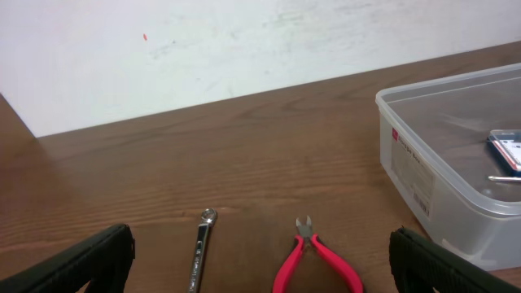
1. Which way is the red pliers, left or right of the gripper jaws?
right
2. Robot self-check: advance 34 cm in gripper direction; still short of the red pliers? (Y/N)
N
